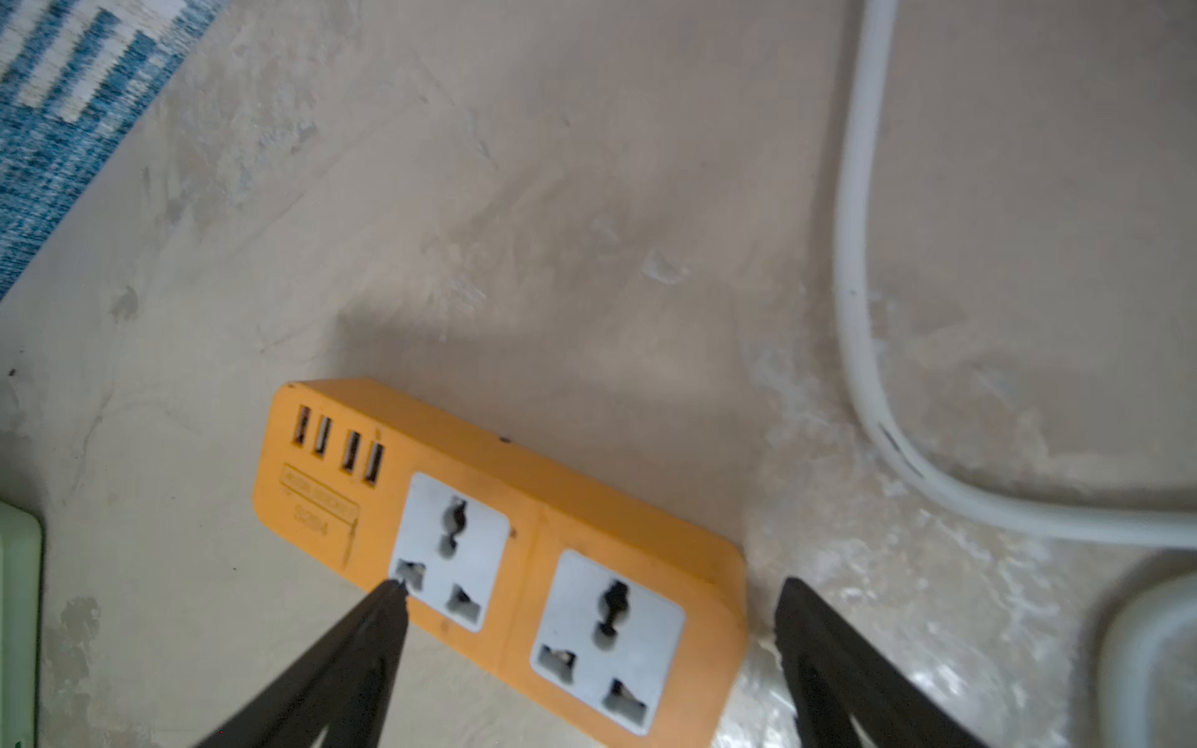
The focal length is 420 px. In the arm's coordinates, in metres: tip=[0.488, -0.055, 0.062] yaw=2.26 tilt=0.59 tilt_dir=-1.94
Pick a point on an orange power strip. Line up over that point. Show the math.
Orange power strip: at (570, 518)
Spot straight below the gripper: (611, 582)
Gap right in the picture ~ -0.011 m
Gap up in the picture ~ 0.015 m
Picture right, in the arm's axes = (cos(yaw), sin(yaw)) = (cos(2.26), sin(2.26)) = (-0.636, 0.772)
Picture up, in the arm's axes = (-sin(yaw), cos(yaw)) = (-0.772, -0.636)
Move = gap right * picture right + gap up * picture up = -0.011 * (-0.636, 0.772) + 0.015 * (-0.772, -0.636) = (-0.005, -0.018) m
Goal = tip + move = (0.488, -0.055) + (-0.005, -0.018) = (0.483, -0.073) m
Length of the move = sqrt((-0.005)**2 + (-0.018)**2) = 0.019 m
Lined up before moving (within 0.02 m)? 0.019 < 0.02, so yes
